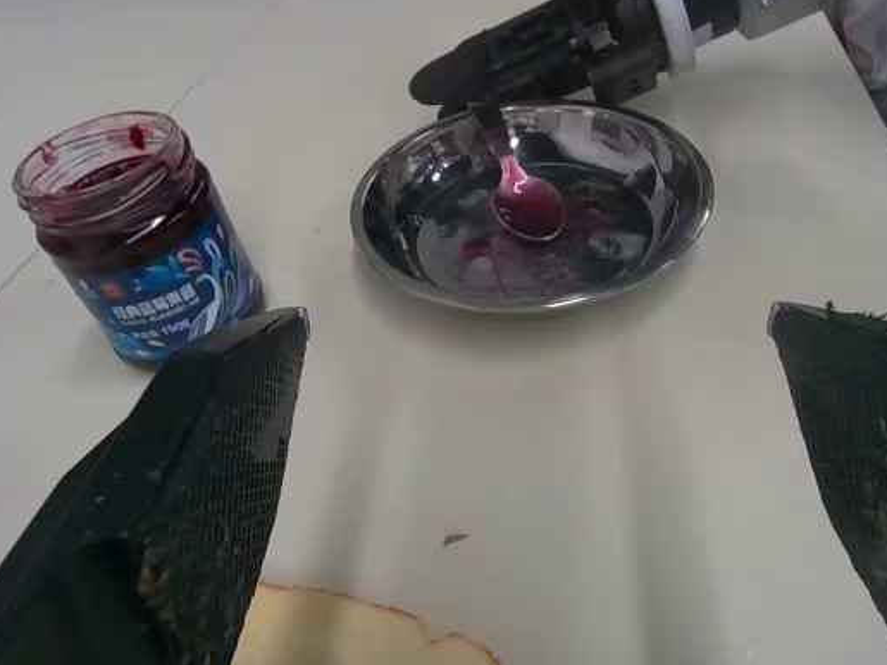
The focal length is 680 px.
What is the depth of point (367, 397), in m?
0.223
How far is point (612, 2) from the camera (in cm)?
27.5
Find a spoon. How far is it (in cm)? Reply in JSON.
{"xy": [519, 181], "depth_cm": 27.4}
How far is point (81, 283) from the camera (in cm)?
21.0
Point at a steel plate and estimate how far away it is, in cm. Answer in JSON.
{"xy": [658, 223], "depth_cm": 25.8}
